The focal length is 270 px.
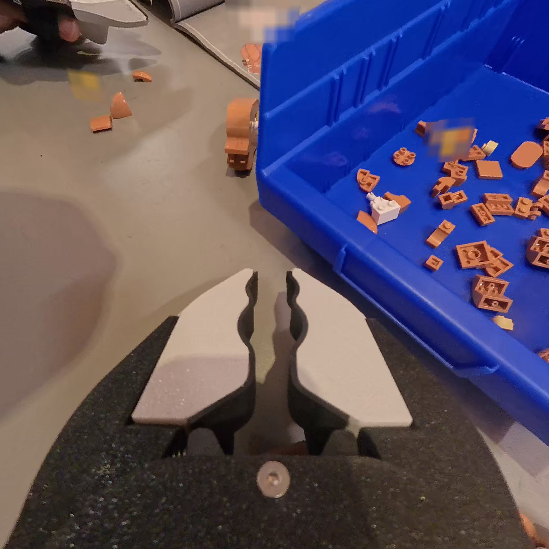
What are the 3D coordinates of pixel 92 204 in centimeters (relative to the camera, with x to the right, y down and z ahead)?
(-13.5, -5.1, 20.5)

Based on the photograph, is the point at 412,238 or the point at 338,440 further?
the point at 412,238

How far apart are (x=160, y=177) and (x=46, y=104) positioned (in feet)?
0.485

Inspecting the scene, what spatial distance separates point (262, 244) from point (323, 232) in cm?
5.9

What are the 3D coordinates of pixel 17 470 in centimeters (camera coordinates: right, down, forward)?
(-12.9, 9.8, 12.8)

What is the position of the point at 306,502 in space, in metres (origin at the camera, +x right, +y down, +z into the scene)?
(0.005, 0.039, 0.044)

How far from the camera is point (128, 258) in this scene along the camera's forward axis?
0.605ft

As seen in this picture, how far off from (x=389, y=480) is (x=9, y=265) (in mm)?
244

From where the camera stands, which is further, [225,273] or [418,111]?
[418,111]

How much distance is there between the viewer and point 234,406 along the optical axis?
0.068 metres

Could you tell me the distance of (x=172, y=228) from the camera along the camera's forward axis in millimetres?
195

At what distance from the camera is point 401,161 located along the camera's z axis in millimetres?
218

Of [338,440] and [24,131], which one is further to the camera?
[24,131]

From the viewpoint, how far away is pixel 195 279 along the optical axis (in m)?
0.177

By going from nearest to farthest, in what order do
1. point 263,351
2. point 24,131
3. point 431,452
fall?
point 431,452 < point 263,351 < point 24,131

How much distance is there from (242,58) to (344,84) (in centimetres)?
18.3

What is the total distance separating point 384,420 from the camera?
2.42 inches

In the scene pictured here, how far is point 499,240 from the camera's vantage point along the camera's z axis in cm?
18.7

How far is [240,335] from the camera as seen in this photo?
87 mm

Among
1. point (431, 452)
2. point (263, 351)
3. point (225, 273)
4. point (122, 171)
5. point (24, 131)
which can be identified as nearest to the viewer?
point (431, 452)

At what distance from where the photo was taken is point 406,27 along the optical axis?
6.34 inches

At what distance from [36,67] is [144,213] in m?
0.228

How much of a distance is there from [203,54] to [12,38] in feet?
0.691
